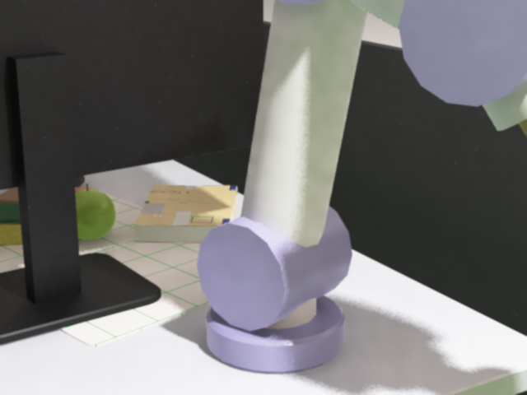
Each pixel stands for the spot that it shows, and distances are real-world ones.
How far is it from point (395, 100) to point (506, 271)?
0.302 metres

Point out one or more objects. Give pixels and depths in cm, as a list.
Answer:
- book (184, 212): 130.3 cm

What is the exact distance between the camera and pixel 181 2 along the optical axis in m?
1.086

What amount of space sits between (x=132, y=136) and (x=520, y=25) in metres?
0.553

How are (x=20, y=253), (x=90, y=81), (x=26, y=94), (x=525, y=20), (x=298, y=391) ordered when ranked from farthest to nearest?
(x=20, y=253) > (x=90, y=81) > (x=26, y=94) > (x=298, y=391) > (x=525, y=20)

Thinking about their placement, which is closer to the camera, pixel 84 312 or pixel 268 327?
pixel 268 327

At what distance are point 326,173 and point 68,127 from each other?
30.1 centimetres

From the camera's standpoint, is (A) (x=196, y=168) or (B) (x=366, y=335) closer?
(B) (x=366, y=335)

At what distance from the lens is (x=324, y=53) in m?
0.823

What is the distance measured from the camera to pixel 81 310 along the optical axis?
3.369ft

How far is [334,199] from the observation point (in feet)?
5.082

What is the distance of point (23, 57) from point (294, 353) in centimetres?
40.8

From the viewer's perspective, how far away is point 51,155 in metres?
1.010

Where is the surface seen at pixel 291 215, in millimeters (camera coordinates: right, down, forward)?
(26, 17, 887)

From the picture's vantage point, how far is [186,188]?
4.629ft

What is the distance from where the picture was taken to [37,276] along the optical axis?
1035 millimetres

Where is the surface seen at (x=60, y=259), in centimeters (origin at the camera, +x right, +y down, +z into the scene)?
(-22.4, 6.8, 104.6)

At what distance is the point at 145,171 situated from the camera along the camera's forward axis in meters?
1.601
